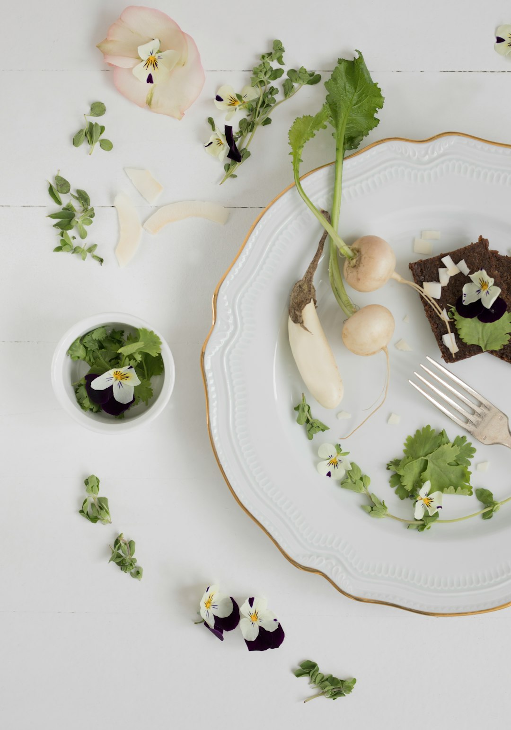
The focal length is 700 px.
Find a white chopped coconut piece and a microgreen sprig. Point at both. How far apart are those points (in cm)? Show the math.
White chopped coconut piece: pixel (185, 213), depth ≈ 39.8 cm
Microgreen sprig: pixel (264, 102), depth ≈ 39.6 cm
Gap in the image plane ≈ 7.7 cm
Depth gap = 39.8 − 39.6 = 0.2 cm
Total distance = √(gap in the image plane² + depth gap²) = √(7.7² + 0.2²) = 7.7 cm
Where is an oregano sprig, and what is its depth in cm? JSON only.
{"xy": [72, 219], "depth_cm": 40.1}
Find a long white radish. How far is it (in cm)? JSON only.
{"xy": [312, 339], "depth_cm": 37.9}
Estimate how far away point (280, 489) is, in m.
0.39
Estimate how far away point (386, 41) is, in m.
0.40
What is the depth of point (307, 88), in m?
0.40
